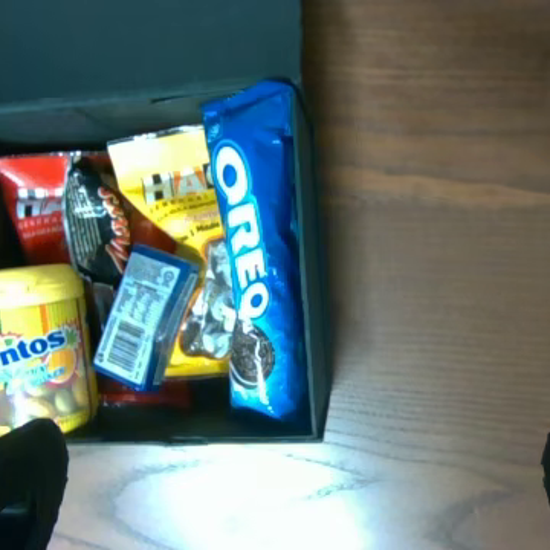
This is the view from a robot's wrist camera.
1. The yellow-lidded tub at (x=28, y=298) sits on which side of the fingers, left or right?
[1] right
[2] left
[2] left
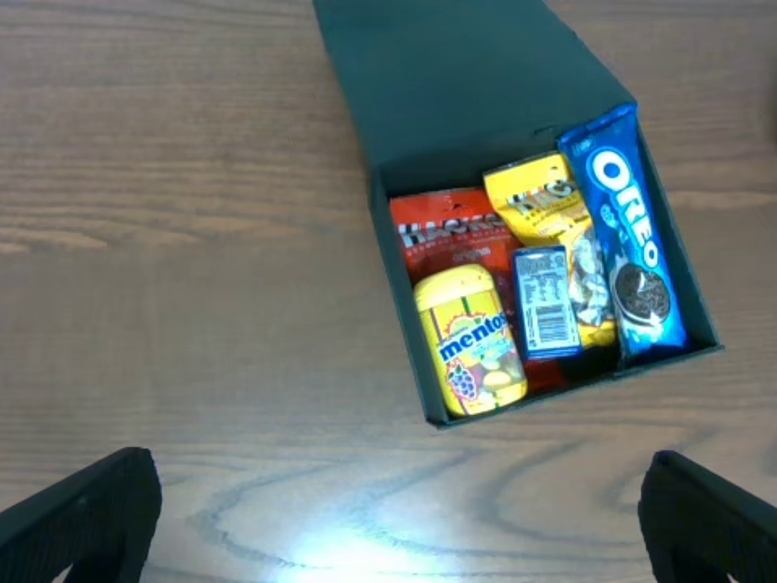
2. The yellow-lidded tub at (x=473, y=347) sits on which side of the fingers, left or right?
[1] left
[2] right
[2] right
